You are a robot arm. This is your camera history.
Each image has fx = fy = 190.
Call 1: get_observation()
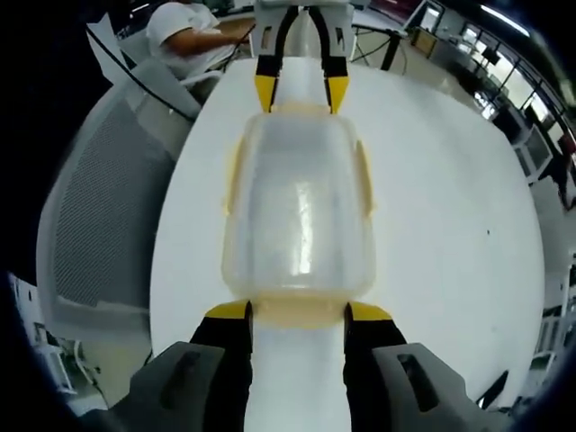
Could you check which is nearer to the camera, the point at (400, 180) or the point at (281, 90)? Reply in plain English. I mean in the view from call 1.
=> Of the point at (400, 180) and the point at (281, 90), the one in front from the camera's view is the point at (400, 180).
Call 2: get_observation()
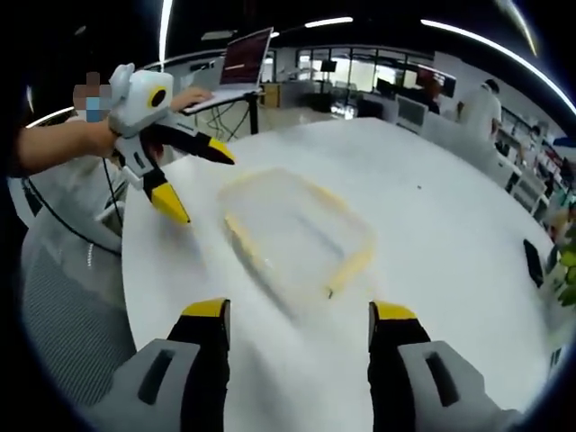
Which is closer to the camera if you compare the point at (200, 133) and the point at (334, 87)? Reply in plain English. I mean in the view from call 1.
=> Between the point at (200, 133) and the point at (334, 87), the one that comes first in depth is the point at (334, 87).
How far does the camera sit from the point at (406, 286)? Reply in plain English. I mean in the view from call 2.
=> The point at (406, 286) appears at a camera distance of 20.1 cm.
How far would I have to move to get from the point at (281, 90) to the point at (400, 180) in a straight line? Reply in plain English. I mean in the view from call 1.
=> The real-world distance between the point at (281, 90) and the point at (400, 180) is approximately 28.2 cm.
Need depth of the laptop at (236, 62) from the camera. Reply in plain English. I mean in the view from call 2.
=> The camera is separated from the laptop at (236, 62) by 54.7 cm.
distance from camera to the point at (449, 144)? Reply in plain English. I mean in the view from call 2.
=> Looking through the camera, the point at (449, 144) is about 67.3 cm away.
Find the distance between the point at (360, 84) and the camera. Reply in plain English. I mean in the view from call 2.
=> Measured from the camera, the point at (360, 84) is 352.4 cm away.
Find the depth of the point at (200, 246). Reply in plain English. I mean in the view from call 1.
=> The depth at the point at (200, 246) is 21.5 cm.
